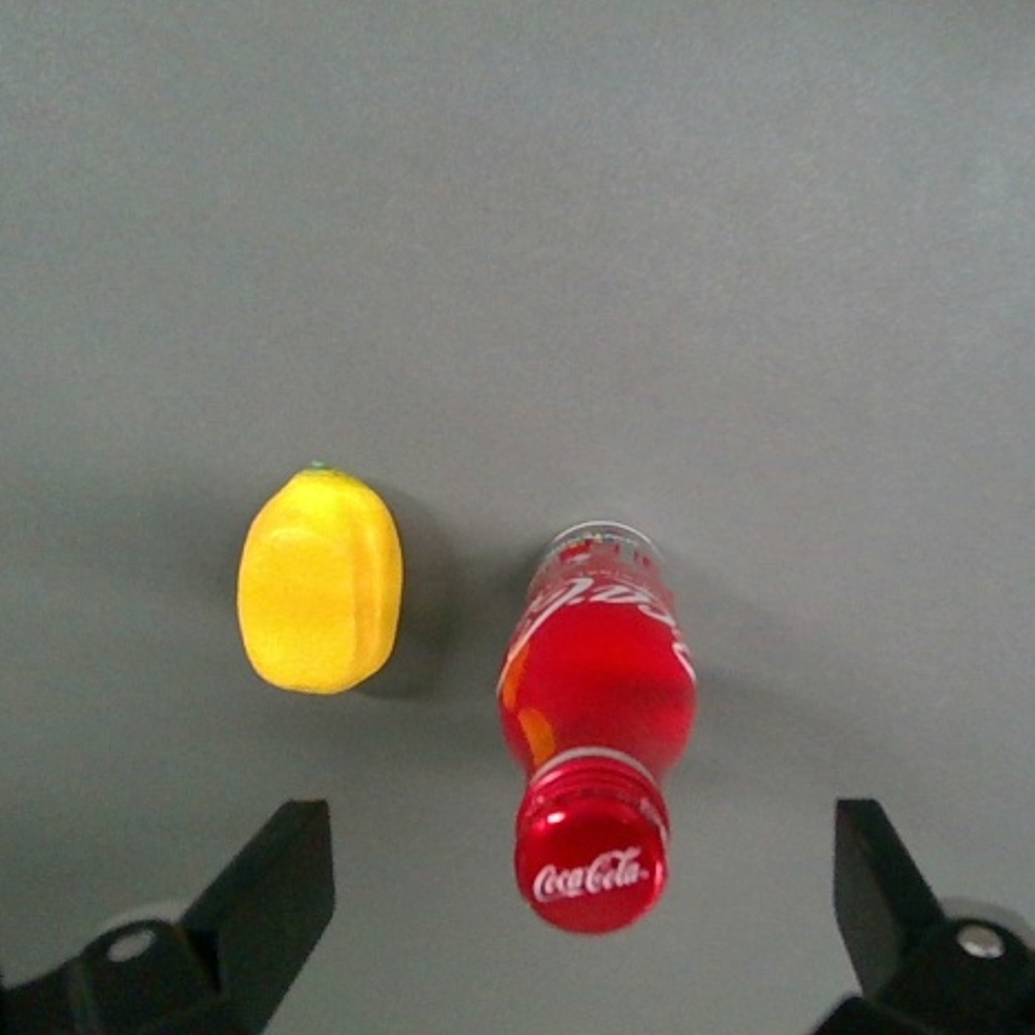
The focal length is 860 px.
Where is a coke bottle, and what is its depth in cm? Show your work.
Location: (599, 677)
Opposite edges: (504, 728), (690, 728)
Span in pixels = 690 - 504 = 186 px
Actual span ≈ 4.2 cm
Distance = focal length × actual span / span in pixels = 860 × 4.2 / 186 = 19.4 cm
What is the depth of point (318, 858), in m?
0.136
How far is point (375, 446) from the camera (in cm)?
31.0
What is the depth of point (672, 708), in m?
0.192
